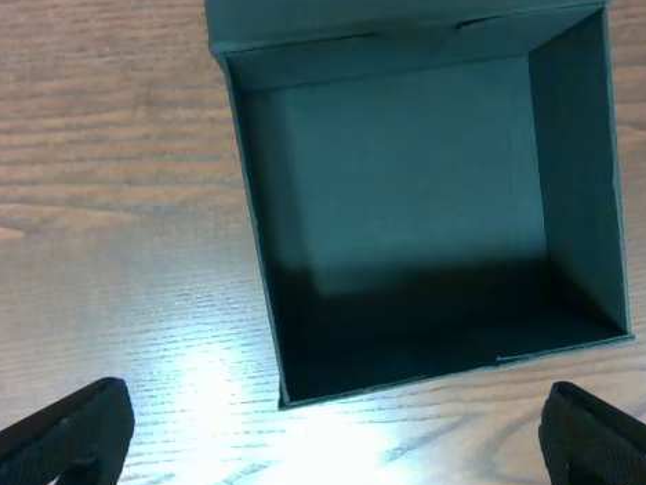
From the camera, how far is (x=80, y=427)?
0.078 metres

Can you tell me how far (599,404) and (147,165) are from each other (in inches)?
11.01

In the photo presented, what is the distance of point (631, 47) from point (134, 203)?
0.353 metres

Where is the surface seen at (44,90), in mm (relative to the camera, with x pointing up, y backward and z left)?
(95, -282, 174)

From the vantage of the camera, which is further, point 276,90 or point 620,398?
point 620,398

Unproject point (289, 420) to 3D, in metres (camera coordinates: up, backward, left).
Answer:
(-0.127, -0.318, 0.024)

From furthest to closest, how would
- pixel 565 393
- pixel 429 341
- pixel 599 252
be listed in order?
1. pixel 429 341
2. pixel 599 252
3. pixel 565 393

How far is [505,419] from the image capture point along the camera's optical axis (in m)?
0.328

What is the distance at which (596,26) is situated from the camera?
0.738ft

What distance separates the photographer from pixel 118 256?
297mm

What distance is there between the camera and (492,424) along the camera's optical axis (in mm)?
328

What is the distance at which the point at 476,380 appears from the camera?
12.73 inches

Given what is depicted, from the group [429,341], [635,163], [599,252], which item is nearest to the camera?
[599,252]

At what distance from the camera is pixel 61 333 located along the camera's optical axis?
0.301m

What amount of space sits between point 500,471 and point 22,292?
1.187 feet

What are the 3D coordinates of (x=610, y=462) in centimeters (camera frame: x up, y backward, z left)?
(-3.6, -7.1, -4.7)

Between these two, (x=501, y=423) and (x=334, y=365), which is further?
(x=501, y=423)

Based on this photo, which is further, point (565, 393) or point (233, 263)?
point (233, 263)

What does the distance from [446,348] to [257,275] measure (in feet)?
0.430

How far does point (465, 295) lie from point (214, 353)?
0.588ft

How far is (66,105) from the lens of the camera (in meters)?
0.284

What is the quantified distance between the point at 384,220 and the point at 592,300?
0.137 meters

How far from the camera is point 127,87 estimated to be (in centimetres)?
28.5
